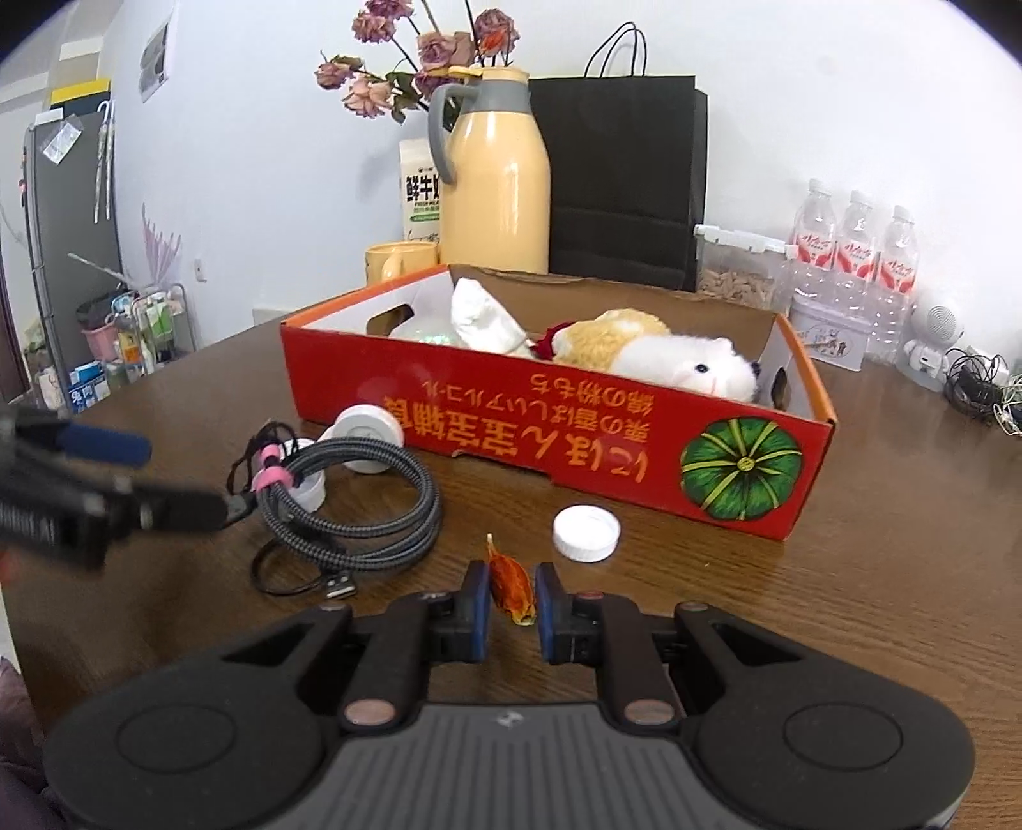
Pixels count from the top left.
With the gripper fingers opening to 6 cm, is the white cap at [587, 531] narrow enough to fit between them? Answer: Yes
To get to the white cap at [587, 531], what vertical direction in the photo does the plush toy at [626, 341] need to move in? Answer: Down
